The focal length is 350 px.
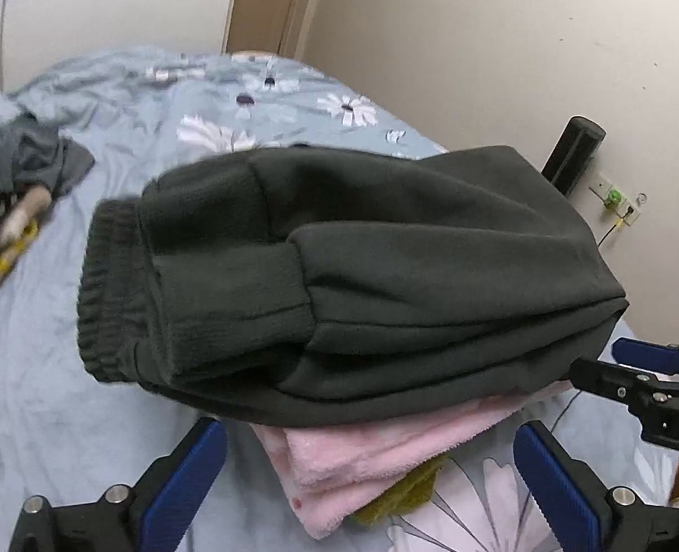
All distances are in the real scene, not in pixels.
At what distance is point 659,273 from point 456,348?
4.835 feet

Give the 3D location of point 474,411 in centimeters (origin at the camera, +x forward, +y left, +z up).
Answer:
(16.6, -7.2, -7.2)

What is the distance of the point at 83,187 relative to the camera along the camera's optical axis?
0.397m

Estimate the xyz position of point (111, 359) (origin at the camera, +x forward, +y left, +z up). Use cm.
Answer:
(13.0, 10.4, -3.4)

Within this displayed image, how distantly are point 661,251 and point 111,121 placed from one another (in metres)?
1.775

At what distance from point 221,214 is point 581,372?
0.656ft

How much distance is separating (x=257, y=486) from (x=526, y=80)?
171.1cm

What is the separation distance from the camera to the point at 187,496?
2.89 inches

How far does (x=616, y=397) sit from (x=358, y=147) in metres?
0.555

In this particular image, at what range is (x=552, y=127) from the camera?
3.968 feet

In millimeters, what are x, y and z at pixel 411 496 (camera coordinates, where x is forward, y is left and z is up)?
(211, -50, -159)

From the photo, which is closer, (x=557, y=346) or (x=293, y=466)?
(x=293, y=466)

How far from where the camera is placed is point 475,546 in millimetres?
200

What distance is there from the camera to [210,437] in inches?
3.54

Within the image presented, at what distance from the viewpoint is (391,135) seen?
0.656m

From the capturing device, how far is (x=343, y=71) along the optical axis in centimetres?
223.0

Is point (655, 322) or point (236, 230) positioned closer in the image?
point (236, 230)

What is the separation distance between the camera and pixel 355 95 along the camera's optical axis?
809 millimetres

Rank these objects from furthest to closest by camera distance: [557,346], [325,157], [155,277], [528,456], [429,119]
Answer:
[429,119] > [557,346] > [325,157] > [155,277] > [528,456]

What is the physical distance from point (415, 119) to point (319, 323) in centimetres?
202.2

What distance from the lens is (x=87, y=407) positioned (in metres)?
0.217

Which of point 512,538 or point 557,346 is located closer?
point 557,346

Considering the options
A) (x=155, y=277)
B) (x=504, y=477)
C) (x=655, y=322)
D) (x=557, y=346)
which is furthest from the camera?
(x=655, y=322)
